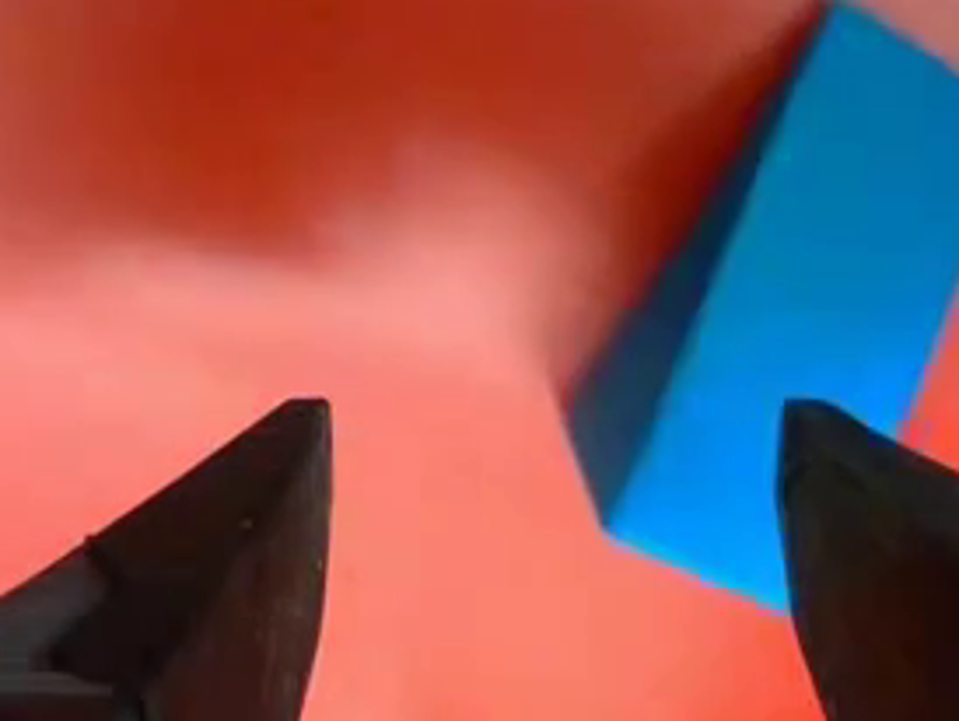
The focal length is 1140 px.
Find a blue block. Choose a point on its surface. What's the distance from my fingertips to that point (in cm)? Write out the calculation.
Where the fingertips would meet: at (577, 453), depth ~ 10.9 cm
Blue block: at (799, 302), depth ~ 13.3 cm
Forward = object depth - fingertip depth = 13.3 - 10.9 = 2.4 cm
Right of the fingertips ~ 2.8 cm
Down from the fingertips ~ -1.3 cm
Straight-line distance = sqrt(forward**2 + right**2 + down**2) = sqrt(2.4**2 + 2.8**2 + (-1.3)**2) = 3.9 cm
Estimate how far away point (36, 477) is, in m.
0.148
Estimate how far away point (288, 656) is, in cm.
8.7
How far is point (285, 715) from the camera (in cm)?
8.7
